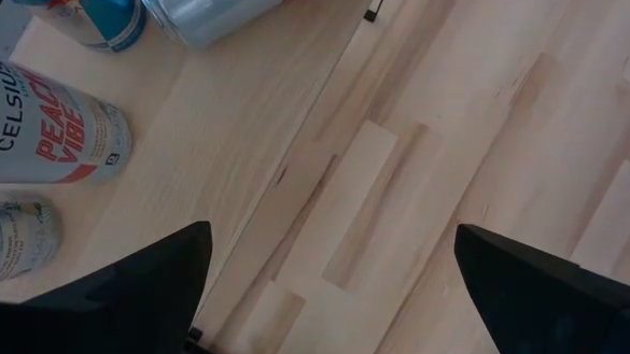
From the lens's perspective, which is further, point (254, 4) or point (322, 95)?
point (322, 95)

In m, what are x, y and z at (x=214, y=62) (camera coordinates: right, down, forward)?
(-0.068, -0.077, 0.235)

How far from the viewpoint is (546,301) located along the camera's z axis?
7.3 centimetres

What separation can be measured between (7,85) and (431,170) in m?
0.355

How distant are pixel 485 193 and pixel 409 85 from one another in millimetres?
146

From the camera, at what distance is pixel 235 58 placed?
23.6 centimetres

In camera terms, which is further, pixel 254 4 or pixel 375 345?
pixel 375 345

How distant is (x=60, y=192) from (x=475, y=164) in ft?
1.255

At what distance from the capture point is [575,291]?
0.216ft

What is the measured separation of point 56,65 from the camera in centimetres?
23.1

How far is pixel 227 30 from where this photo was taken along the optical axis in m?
0.220

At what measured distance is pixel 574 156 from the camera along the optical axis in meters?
0.390

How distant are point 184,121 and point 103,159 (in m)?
0.055

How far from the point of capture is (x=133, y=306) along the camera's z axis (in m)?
0.064

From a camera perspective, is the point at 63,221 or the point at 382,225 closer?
the point at 63,221

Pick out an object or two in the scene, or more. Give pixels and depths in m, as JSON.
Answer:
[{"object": "paler can", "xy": [9, 238], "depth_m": 0.183}, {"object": "blue-and-silver can", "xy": [100, 11], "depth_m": 0.193}]

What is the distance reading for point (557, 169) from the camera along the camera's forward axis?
0.389 m

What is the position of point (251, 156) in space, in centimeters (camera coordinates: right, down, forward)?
(-4.3, -1.4, 23.5)
